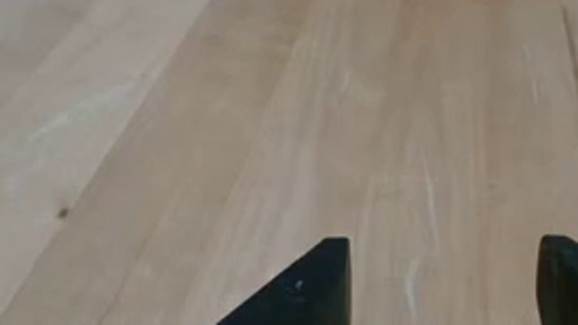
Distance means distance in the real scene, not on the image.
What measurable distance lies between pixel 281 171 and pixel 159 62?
8.2 centimetres

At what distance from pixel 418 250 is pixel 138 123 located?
0.117m

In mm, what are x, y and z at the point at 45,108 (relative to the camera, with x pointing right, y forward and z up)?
(-90, 270, 20)

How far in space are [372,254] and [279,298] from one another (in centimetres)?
15.5

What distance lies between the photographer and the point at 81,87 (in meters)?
0.282

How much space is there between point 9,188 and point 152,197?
46 millimetres

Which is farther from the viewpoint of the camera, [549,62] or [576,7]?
[576,7]

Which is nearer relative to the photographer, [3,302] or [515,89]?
[3,302]

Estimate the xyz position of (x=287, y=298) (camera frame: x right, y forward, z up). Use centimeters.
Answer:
(0.0, 8.2, -1.6)

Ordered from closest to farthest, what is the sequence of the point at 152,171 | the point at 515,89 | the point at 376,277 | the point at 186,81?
the point at 376,277, the point at 152,171, the point at 186,81, the point at 515,89

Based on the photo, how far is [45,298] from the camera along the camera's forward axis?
208 millimetres

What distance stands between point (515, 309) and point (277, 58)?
0.516 feet

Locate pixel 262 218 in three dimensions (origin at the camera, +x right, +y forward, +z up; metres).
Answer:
(-0.008, 0.241, -0.019)

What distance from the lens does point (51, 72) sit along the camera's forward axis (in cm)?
28.7

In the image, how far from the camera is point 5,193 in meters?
0.236

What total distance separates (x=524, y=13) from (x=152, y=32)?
208 millimetres

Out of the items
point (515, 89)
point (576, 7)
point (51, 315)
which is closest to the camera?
point (51, 315)

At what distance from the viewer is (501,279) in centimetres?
23.1

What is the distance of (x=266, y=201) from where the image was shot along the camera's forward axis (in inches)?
9.71

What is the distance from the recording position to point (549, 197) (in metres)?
0.266

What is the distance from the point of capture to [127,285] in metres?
0.214

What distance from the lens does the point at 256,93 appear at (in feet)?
0.961

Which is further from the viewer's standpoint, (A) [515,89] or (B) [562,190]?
(A) [515,89]
